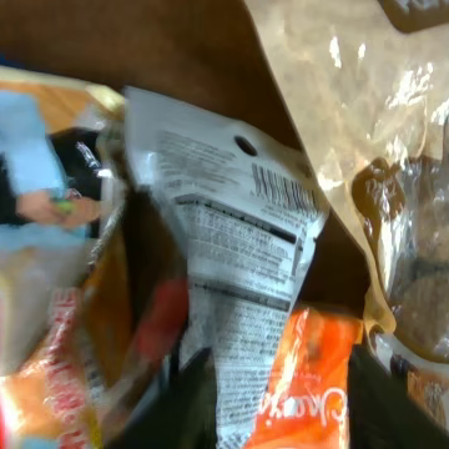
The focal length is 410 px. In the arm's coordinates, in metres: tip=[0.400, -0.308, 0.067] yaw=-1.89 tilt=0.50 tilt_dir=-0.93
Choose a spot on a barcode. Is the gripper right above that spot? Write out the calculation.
Barcode: at (280, 188)
Going straight down, the gripper lands at: (258, 337)
Offset right in the image ≈ 0.010 m
Offset up in the image ≈ 0.044 m
Image right, in the arm's axes = (cos(yaw), sin(yaw)) = (cos(-1.89), sin(-1.89)) = (-0.314, -0.949)
Image up, in the arm's axes = (-sin(yaw), cos(yaw)) = (0.949, -0.314)
Move = offset right × image right + offset up × image up = 0.010 × (-0.314, -0.949) + 0.044 × (0.949, -0.314) = (0.039, -0.023) m
Goal = tip + move = (0.400, -0.308) + (0.039, -0.023) = (0.439, -0.331) m
Length of the move = √(0.039² + (-0.023)²) = 0.045 m
Lined up (within 0.02 m)? 0.045 ≥ 0.02, so no
